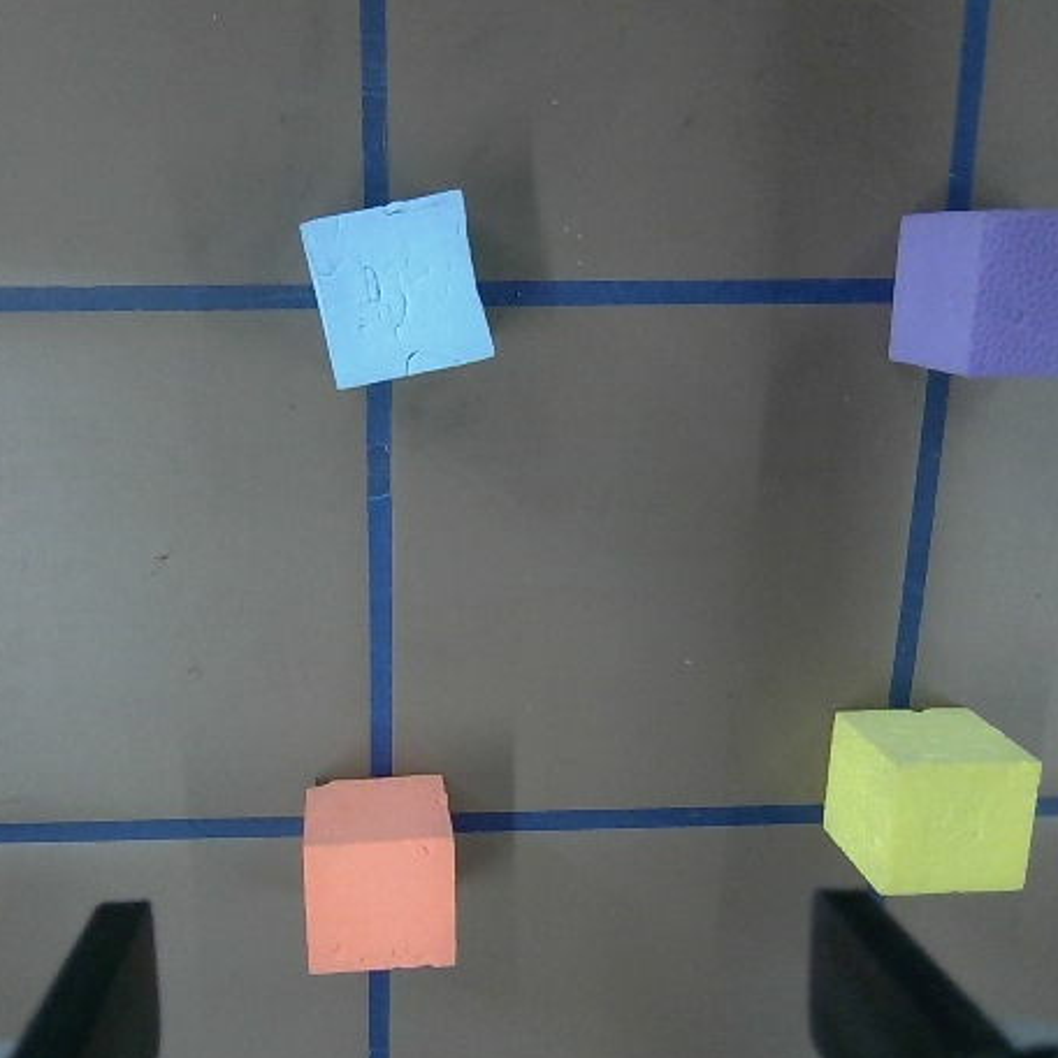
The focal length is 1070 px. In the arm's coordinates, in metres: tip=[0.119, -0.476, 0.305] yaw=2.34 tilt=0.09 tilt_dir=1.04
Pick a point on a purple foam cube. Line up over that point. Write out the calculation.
Purple foam cube: pixel (1008, 288)
Where the gripper would land: (408, 535)
Offset right in the picture ≈ 0.218 m
Offset up in the picture ≈ 0.099 m
Picture right, in the arm's axes = (cos(yaw), sin(yaw)) = (cos(2.34), sin(2.34)) = (-0.696, 0.718)
Picture up, in the arm's axes = (-sin(yaw), cos(yaw)) = (-0.718, -0.696)
Move = offset right × picture right + offset up × picture up = 0.218 × (-0.696, 0.718) + 0.099 × (-0.718, -0.696) = (-0.223, 0.088) m
Target = tip + move = (0.119, -0.476) + (-0.223, 0.088) = (-0.104, -0.388) m
Distance to move = √((-0.223)² + 0.088²) = 0.240 m
Lined up to begin with (within 0.02 m)? 0.240 ≥ 0.02, so no
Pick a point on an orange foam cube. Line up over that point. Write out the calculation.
Orange foam cube: pixel (381, 873)
Where the gripper would land: (408, 535)
Offset right in the picture ≈ -0.015 m
Offset up in the picture ≈ -0.129 m
Picture right, in the arm's axes = (cos(yaw), sin(yaw)) = (cos(2.34), sin(2.34)) = (-0.696, 0.718)
Picture up, in the arm's axes = (-sin(yaw), cos(yaw)) = (-0.718, -0.696)
Move = offset right × picture right + offset up × picture up = -0.015 × (-0.696, 0.718) + (-0.129) × (-0.718, -0.696) = (0.103, 0.079) m
Target = tip + move = (0.119, -0.476) + (0.103, 0.079) = (0.222, -0.397) m
Distance to move = √(0.103² + 0.079²) = 0.130 m
Lined up to begin with (within 0.02 m)? 0.130 ≥ 0.02, so no
